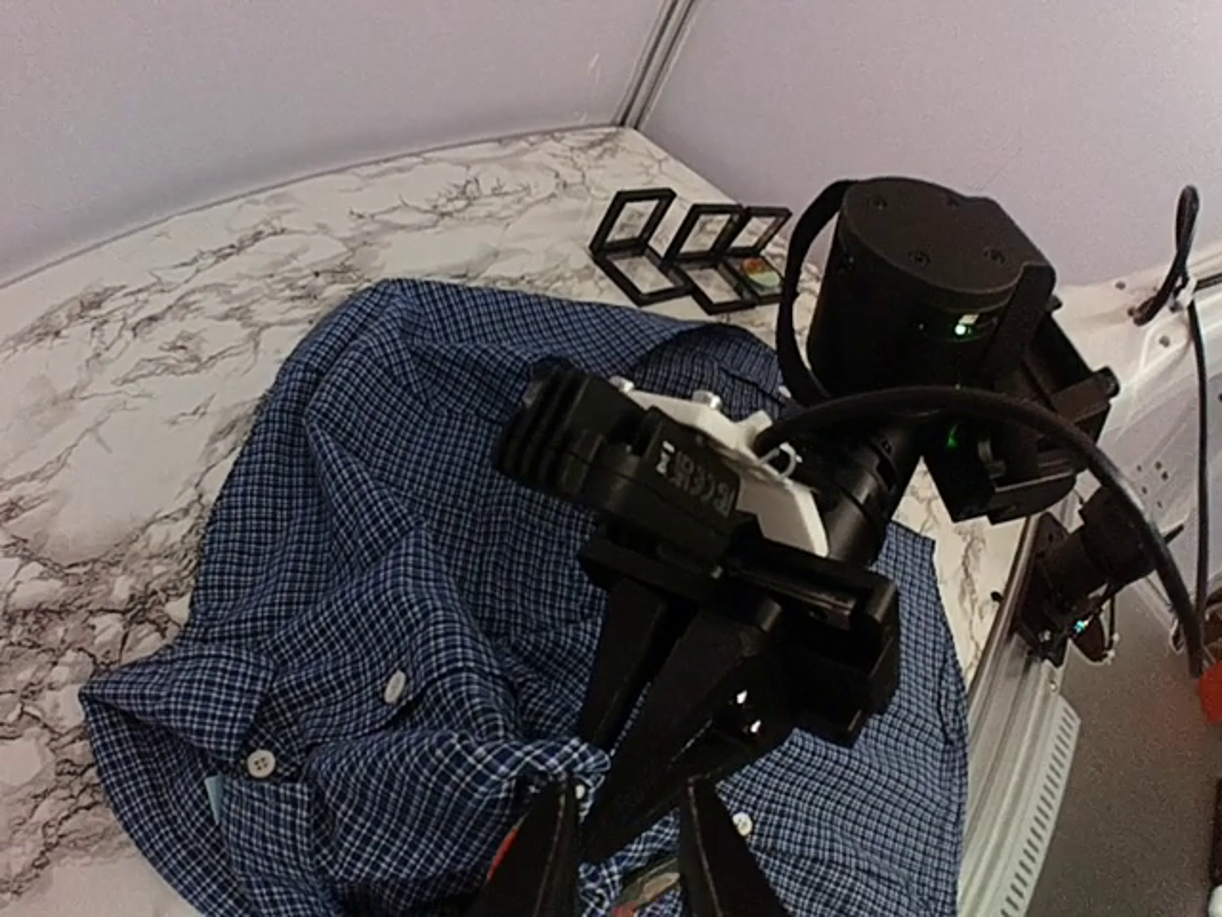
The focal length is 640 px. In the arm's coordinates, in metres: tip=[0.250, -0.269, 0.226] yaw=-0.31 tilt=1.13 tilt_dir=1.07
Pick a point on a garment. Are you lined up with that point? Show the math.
Garment: pixel (371, 679)
Spot straight below the gripper: (459, 863)
Offset right in the image ≈ -0.048 m
Offset up in the image ≈ 0.062 m
Image right, in the arm's axes = (cos(yaw), sin(yaw)) = (cos(-0.31), sin(-0.31)) = (0.952, -0.305)
Image up, in the arm's axes = (-sin(yaw), cos(yaw)) = (0.305, 0.952)
Move = offset right × image right + offset up × image up = -0.048 × (0.952, -0.305) + 0.062 × (0.305, 0.952) = (-0.027, 0.074) m
Target = tip + move = (0.250, -0.269) + (-0.027, 0.074) = (0.223, -0.195) m
Distance to move = √((-0.027)² + 0.074²) = 0.079 m
Lined up (within 0.02 m)? 0.079 ≥ 0.02, so no
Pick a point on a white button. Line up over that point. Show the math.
White button: pixel (260, 763)
Spot straight below the gripper: (459, 863)
Offset right in the image ≈ -0.090 m
Offset up in the image ≈ 0.025 m
Image right, in the arm's axes = (cos(yaw), sin(yaw)) = (cos(-0.31), sin(-0.31)) = (0.952, -0.305)
Image up, in the arm's axes = (-sin(yaw), cos(yaw)) = (0.305, 0.952)
Move = offset right × image right + offset up × image up = -0.090 × (0.952, -0.305) + 0.025 × (0.305, 0.952) = (-0.078, 0.051) m
Target = tip + move = (0.250, -0.269) + (-0.078, 0.051) = (0.172, -0.218) m
Distance to move = √((-0.078)² + 0.051²) = 0.093 m
Already lined up (within 0.02 m)? 0.093 ≥ 0.02, so no
